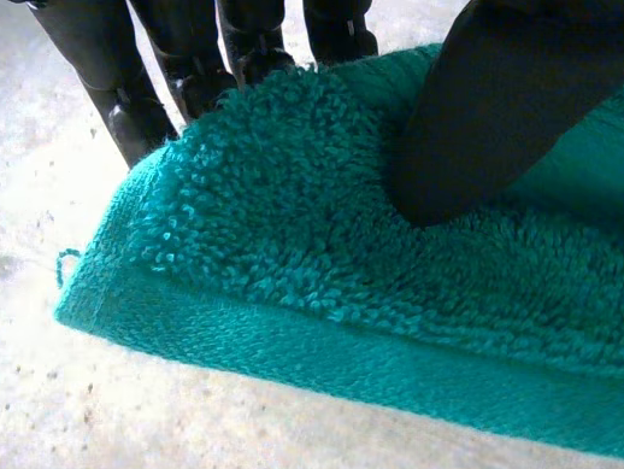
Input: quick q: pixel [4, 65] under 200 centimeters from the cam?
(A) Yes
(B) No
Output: A
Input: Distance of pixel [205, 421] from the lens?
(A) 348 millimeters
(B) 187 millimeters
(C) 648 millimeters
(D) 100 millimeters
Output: C
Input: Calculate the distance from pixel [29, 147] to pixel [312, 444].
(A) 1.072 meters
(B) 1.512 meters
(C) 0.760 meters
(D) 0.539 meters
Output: C
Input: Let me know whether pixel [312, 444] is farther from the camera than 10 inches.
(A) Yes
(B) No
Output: A
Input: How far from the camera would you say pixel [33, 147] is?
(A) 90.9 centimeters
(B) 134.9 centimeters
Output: A
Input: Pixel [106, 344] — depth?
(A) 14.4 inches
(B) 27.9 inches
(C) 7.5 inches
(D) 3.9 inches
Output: B
